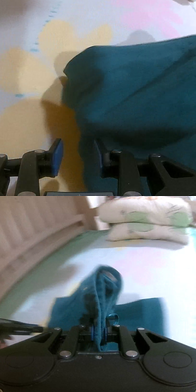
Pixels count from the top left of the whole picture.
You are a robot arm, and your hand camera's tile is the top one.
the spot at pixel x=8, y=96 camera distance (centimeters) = 21.5
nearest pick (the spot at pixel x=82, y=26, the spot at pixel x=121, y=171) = spot at pixel x=121, y=171
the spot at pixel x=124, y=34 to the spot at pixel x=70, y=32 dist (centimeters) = 11.0
